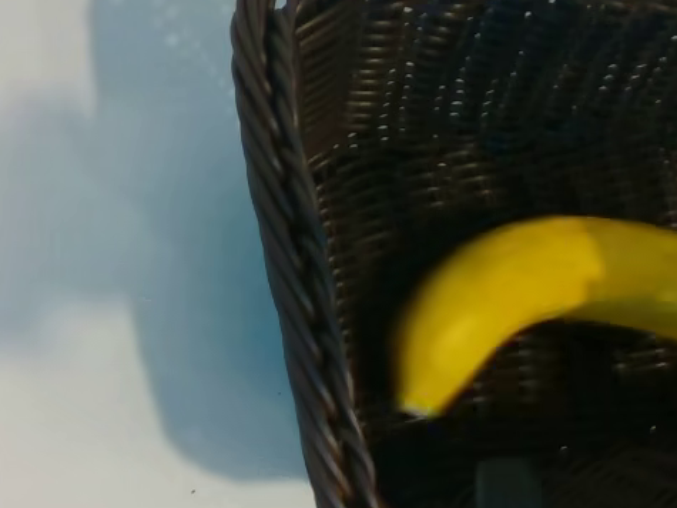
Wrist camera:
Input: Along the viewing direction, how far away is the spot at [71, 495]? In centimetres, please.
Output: The camera is 17.3 centimetres from the spot at [71, 495].
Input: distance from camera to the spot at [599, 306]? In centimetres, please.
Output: Close to 18.2 centimetres.
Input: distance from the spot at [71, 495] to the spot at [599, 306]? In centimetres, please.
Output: 13.3 centimetres or so.
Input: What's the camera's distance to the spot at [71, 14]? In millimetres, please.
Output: It's roughly 194 millimetres from the lens.
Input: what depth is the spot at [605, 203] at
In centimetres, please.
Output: 21.2 centimetres or so.
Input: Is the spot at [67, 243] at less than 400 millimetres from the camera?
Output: yes
